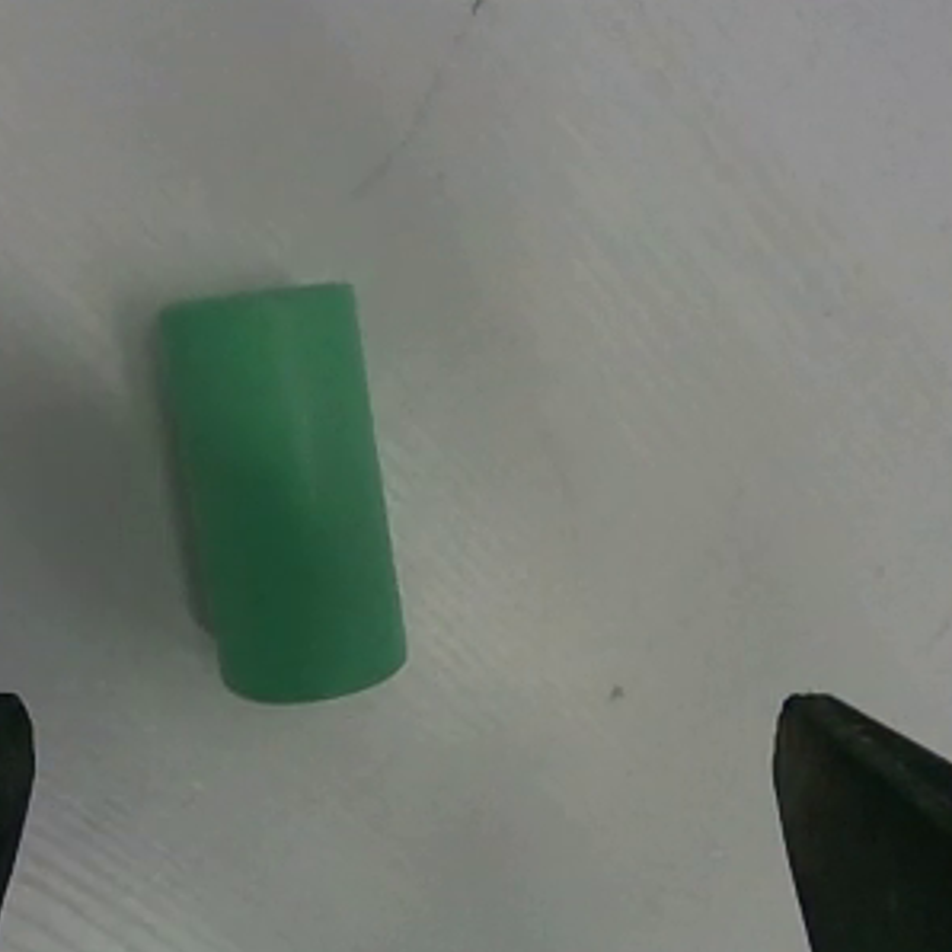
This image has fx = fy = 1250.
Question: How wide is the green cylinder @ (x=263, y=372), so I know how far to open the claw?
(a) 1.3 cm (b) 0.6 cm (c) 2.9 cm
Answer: (c) 2.9 cm

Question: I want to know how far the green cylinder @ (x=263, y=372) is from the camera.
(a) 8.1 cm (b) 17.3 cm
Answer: (b) 17.3 cm

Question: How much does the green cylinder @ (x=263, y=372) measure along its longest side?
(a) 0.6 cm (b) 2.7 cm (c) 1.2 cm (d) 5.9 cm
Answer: (d) 5.9 cm

